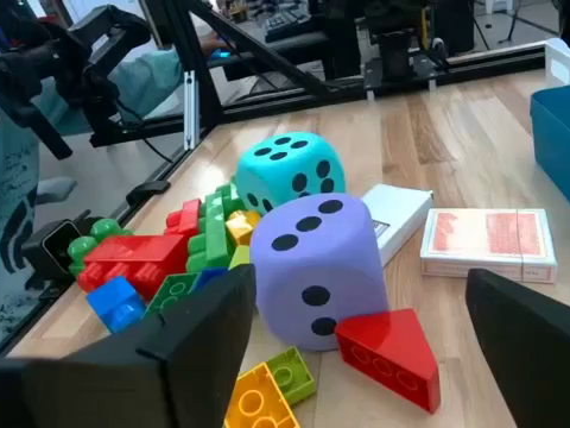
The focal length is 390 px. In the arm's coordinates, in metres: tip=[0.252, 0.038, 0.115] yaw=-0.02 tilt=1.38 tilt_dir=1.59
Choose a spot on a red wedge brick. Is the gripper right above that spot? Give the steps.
Red wedge brick: at (387, 354)
Where the gripper would land: below the image
Gap right in the image ≈ 0.002 m
Gap up in the image ≈ 0.057 m
Image right, in the arm's axes = (cos(yaw), sin(yaw)) = (cos(-0.02), sin(-0.02)) = (1.000, -0.020)
Image up, in the arm's axes = (-sin(yaw), cos(yaw)) = (0.020, 1.000)
Move = gap right × image right + gap up × image up = 0.002 × (1.000, -0.020) + 0.057 × (0.020, 1.000) = (0.003, 0.057) m
Goal = tip + move = (0.252, 0.038) + (0.003, 0.057) = (0.255, 0.095) m
Distance to move = √(0.003² + 0.057²) = 0.057 m
Lined up (within 0.02 m)? 0.057 ≥ 0.02, so no
